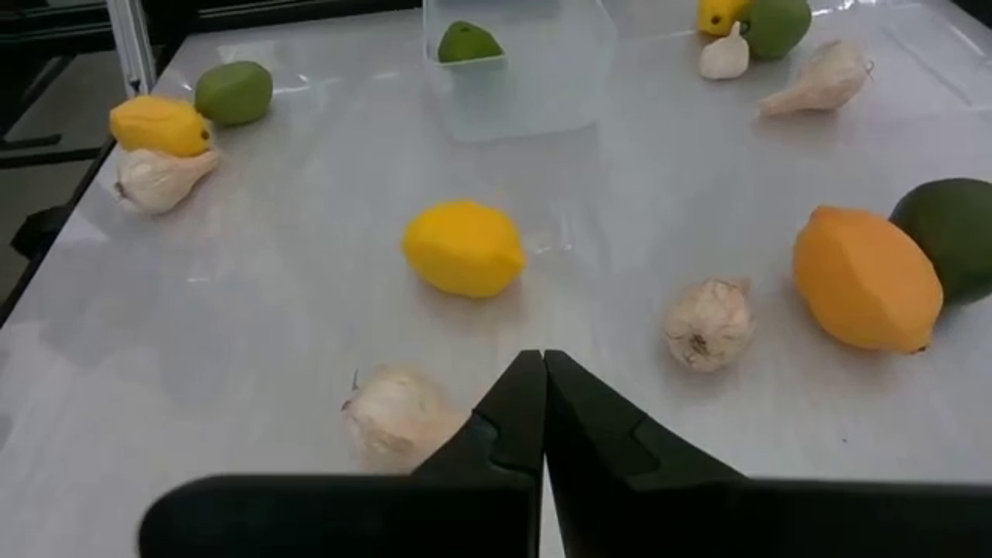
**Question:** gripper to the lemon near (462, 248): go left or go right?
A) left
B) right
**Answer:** A

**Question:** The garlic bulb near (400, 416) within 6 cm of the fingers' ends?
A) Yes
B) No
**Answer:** B

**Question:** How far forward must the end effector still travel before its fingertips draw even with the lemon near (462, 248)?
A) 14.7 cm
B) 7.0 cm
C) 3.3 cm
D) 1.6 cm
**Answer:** A

